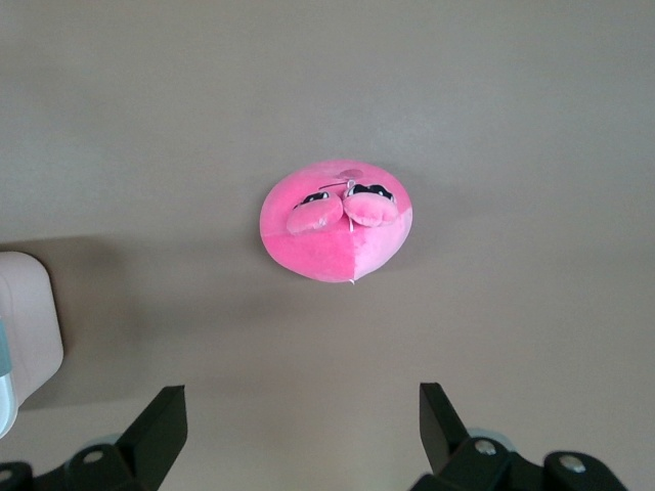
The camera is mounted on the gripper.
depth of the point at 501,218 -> 56.8 centimeters
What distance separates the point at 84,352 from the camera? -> 59.2 centimeters
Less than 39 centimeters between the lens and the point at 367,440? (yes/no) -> no
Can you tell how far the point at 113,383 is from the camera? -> 60.0 centimeters
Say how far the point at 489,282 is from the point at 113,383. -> 58.9 centimeters
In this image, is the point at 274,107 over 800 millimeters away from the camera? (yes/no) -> no
